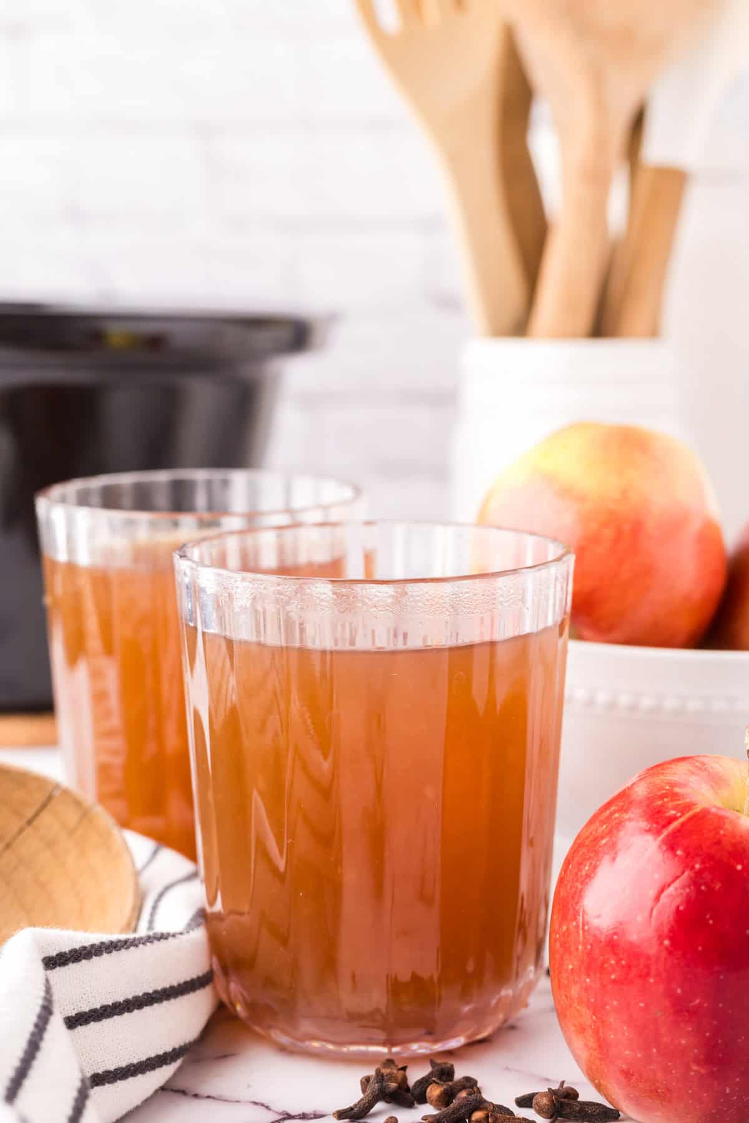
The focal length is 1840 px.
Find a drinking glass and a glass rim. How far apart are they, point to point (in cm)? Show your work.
Drinking glass: at (373, 774), depth ≈ 39.7 cm
Glass rim: at (371, 583), depth ≈ 39.1 cm
Offset across the image ≈ 4.1 cm
Depth offset = 39.7 - 39.1 = 0.6 cm
Distance = sqrt(offset across the image^2 + depth offset^2) = sqrt(4.1^2 + 0.6^2) = 4.1 cm
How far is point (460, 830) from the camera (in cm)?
40.4
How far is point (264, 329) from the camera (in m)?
0.563
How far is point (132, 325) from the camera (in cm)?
54.1
